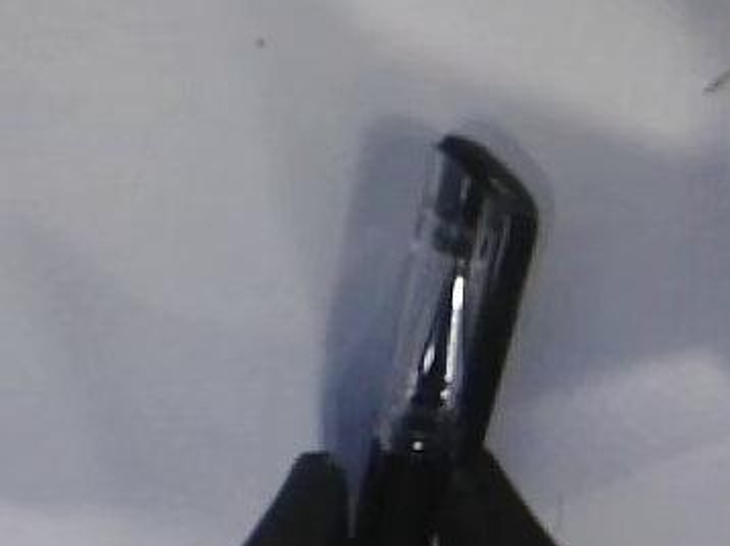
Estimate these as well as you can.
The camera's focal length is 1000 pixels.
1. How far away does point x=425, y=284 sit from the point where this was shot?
I'd estimate 4.3 in.
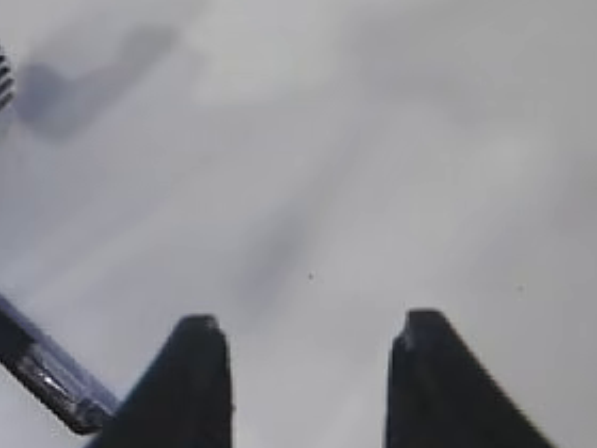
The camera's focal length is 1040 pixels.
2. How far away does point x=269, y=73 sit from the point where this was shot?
I'd estimate 15.0 in.
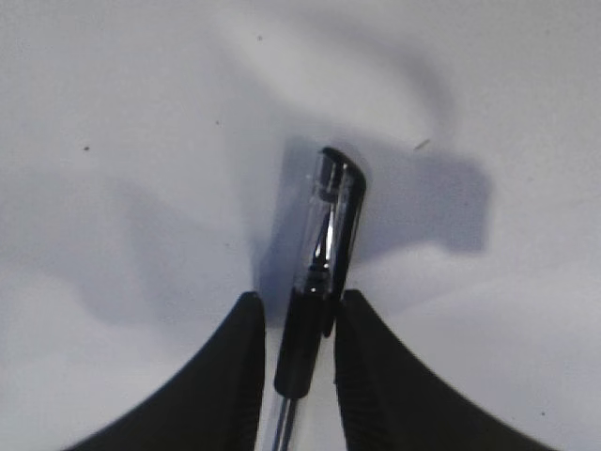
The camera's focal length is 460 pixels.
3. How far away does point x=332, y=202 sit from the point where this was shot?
I'd estimate 4.3 in.
